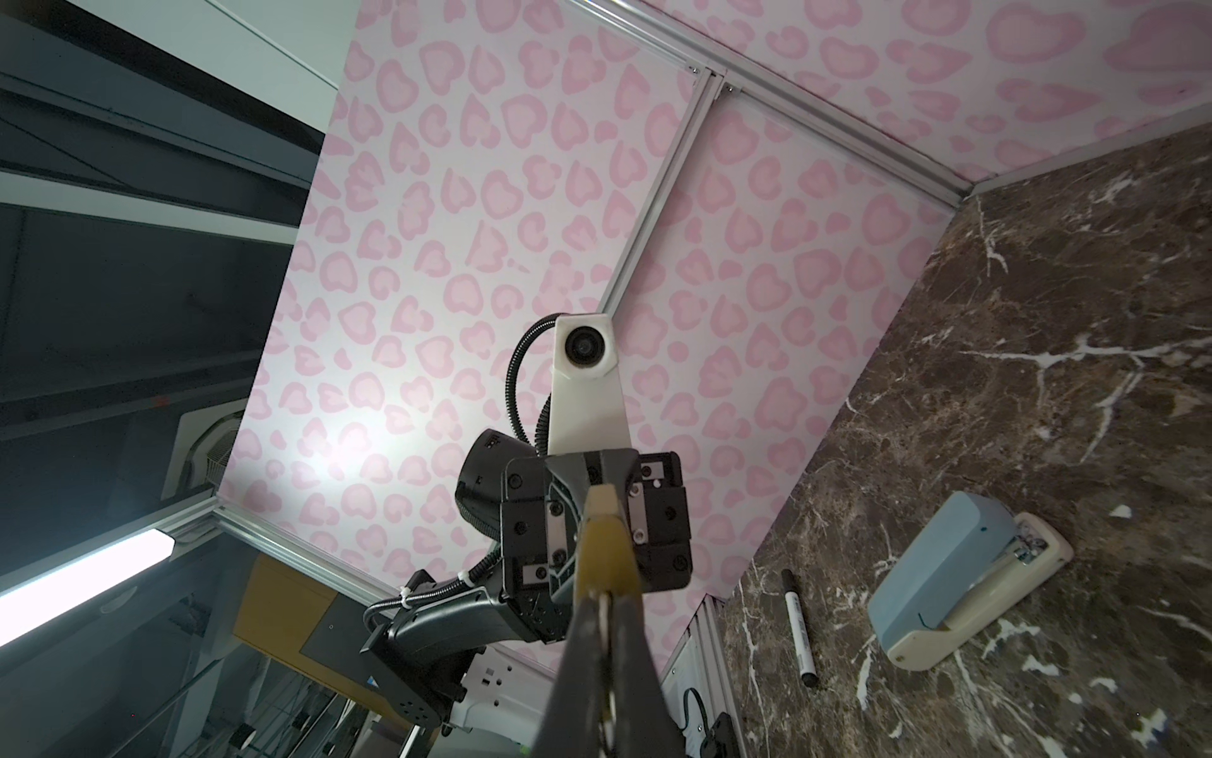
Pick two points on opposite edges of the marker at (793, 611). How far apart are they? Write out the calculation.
True span ≈ 13.6 cm
Edges: (783, 570), (811, 686)
Span in pixels = sqrt((811 - 783)^2 + (686 - 570)^2) = 119 px
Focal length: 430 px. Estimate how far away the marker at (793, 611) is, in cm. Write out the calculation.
Distance = focal length * true span / span in pixels = 430 * 13.6 / 119 = 49.1 cm
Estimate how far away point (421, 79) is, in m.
0.691
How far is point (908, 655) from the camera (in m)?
0.350
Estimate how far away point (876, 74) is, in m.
0.523
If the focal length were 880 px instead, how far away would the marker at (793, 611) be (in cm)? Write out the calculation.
Distance = focal length * true span / span in pixels = 880 * 13.6 / 119 = 100.6 cm
